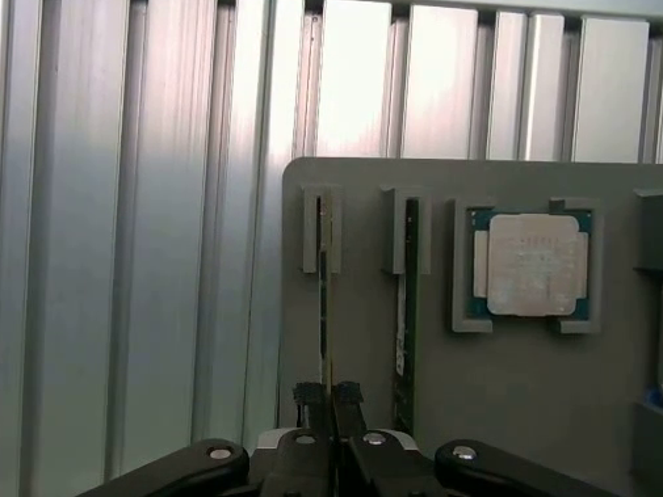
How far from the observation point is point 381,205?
23.1cm

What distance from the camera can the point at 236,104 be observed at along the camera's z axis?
23.3 centimetres

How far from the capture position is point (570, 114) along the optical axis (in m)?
0.25

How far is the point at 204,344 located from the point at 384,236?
0.313 ft

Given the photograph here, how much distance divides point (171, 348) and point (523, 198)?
6.80 inches

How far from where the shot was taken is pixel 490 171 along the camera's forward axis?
235 mm

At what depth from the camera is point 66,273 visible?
22.9 cm

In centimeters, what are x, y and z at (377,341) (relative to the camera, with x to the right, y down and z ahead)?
(2.0, 4.1, 23.2)

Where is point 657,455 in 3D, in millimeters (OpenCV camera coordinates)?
(139, 89, 230)

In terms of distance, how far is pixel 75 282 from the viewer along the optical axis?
0.23 metres

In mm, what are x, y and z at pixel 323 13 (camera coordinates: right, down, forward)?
(-4, -108, 236)

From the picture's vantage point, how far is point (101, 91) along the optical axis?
0.23 metres

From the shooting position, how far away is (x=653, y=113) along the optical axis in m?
0.25

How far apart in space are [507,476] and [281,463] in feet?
0.13

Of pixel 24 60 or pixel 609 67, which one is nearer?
pixel 24 60

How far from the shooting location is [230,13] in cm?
23.6

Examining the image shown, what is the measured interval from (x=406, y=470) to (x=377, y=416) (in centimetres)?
14.4

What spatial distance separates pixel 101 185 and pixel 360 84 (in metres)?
0.13

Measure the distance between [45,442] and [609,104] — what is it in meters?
0.30
